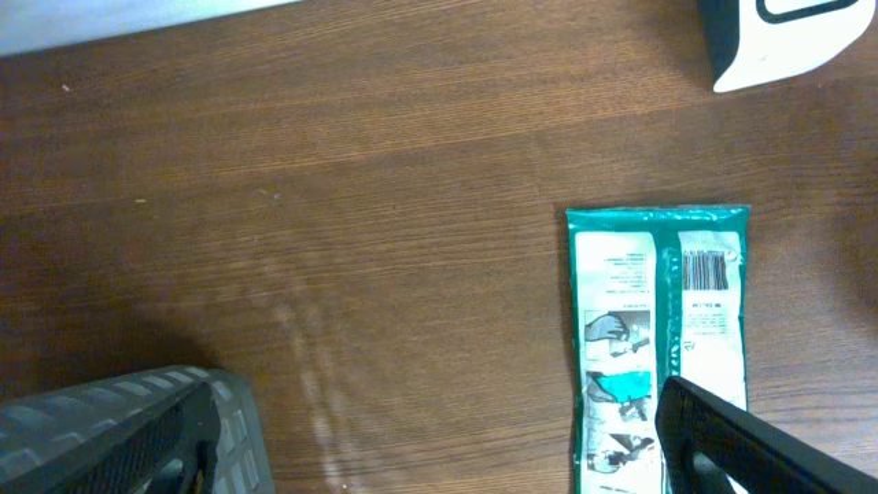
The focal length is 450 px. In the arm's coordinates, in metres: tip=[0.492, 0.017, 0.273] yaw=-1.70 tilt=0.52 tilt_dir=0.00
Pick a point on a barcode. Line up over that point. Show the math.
Barcode: pixel (703, 261)
Where the gripper would land: (464, 309)
Gap right in the image ≈ 0.187 m
Gap up in the image ≈ 0.040 m
Image right, in the arm's axes = (cos(yaw), sin(yaw)) = (cos(-1.70), sin(-1.70)) = (-0.129, -0.992)
Image up, in the arm's axes = (-sin(yaw), cos(yaw)) = (0.992, -0.129)
Move = gap right × image right + gap up × image up = 0.187 × (-0.129, -0.992) + 0.040 × (0.992, -0.129) = (0.016, -0.191) m
New position = tip + move = (0.492, 0.017) + (0.016, -0.191) = (0.508, -0.174) m
Distance to move = √(0.016² + (-0.191)²) = 0.192 m
Already lined up (within 0.02 m)? 0.192 ≥ 0.02, so no
